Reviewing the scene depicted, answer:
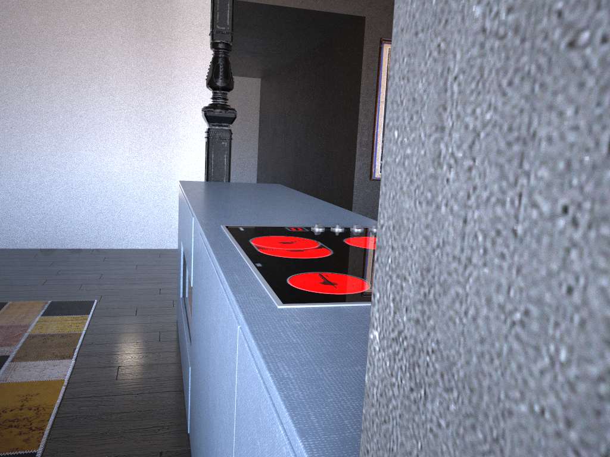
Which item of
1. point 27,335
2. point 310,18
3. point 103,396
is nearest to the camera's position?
point 103,396

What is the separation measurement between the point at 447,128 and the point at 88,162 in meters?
5.20

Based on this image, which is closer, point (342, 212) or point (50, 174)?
point (342, 212)

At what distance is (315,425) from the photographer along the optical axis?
1.50 ft

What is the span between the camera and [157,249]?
5212mm

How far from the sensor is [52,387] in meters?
2.25

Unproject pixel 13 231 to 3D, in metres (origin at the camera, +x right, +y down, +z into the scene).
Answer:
(-2.68, 0.00, 4.86)

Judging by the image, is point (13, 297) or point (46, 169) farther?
point (46, 169)

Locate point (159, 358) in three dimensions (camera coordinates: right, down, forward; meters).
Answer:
(-0.72, 0.63, 2.62)

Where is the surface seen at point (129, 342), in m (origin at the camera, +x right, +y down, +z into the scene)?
(-0.93, 0.59, 2.81)

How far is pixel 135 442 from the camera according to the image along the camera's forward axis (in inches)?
74.5

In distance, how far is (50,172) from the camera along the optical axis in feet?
15.9

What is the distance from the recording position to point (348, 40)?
5855 millimetres

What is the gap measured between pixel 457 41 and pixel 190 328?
213cm

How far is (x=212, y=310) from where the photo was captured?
1.11 meters

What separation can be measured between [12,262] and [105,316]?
1.73m

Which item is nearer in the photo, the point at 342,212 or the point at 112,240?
the point at 342,212

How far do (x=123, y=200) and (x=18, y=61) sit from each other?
1484 millimetres

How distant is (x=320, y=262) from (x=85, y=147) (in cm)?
441

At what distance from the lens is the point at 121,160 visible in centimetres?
500

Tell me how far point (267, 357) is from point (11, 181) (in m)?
4.97

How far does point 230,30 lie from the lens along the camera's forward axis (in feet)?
10.5

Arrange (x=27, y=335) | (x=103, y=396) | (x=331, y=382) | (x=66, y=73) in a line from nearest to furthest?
(x=331, y=382), (x=103, y=396), (x=27, y=335), (x=66, y=73)
